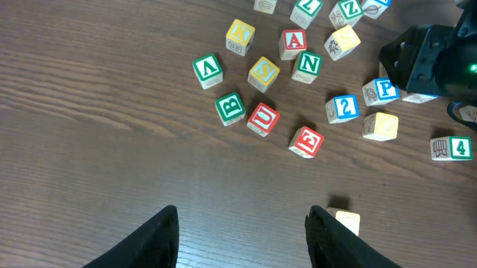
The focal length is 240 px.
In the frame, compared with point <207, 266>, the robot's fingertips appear higher.
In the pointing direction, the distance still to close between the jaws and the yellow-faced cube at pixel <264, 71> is 244 mm.
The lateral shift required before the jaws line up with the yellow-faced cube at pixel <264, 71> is 31 mm to the right.
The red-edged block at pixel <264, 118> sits 215 mm from the gripper's fingertips.
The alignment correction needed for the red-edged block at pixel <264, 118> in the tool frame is 30 mm to the right and 43 mm down.
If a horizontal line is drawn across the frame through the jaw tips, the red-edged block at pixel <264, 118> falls above it.
